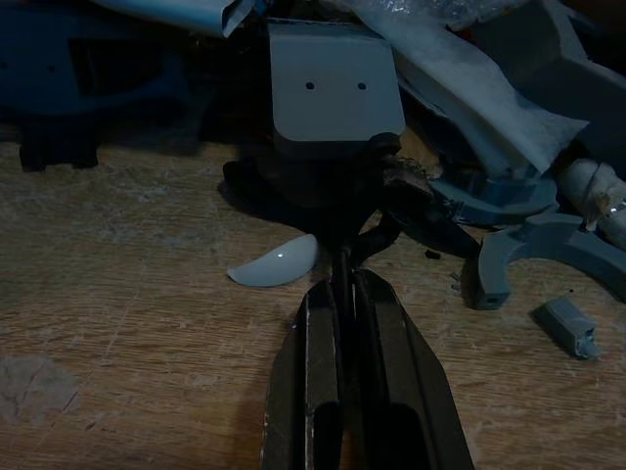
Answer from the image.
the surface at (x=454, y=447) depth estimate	6.5 centimeters.
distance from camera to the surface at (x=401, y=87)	17.2 centimeters.
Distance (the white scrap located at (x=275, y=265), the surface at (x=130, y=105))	11.6 centimeters.
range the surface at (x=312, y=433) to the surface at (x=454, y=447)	2.3 centimeters.
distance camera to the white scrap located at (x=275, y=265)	13.2 centimeters.
